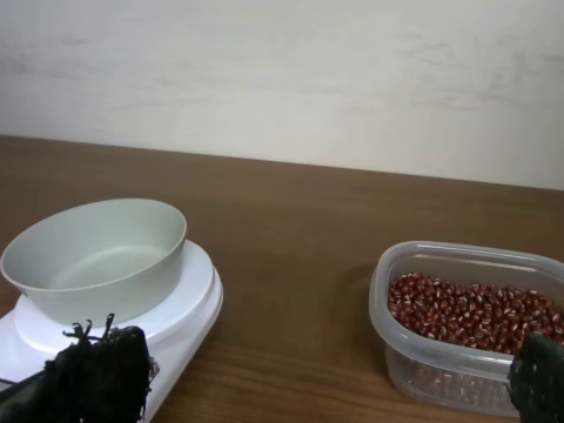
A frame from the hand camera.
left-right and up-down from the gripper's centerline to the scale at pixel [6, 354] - 9.1 inches to the left and 5.1 inches down
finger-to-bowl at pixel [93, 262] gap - 12.1 inches
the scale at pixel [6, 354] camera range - 10.3 inches
